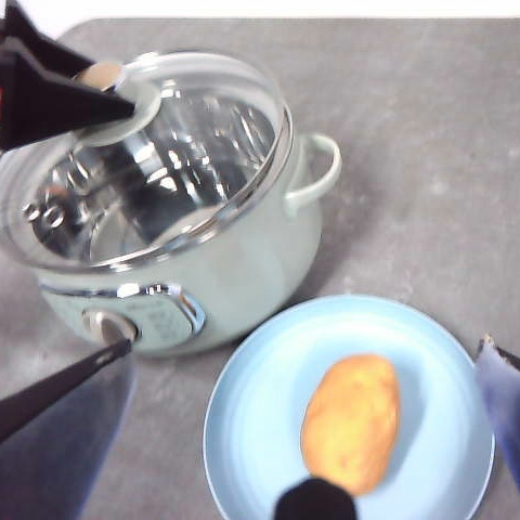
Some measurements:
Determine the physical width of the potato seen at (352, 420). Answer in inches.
Around 2.3 in across.
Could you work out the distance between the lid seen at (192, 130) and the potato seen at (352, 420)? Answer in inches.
Roughly 12.4 in in a straight line.
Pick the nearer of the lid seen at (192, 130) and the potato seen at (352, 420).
The potato is closer.
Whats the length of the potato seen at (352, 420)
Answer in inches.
It's 3.3 in long.
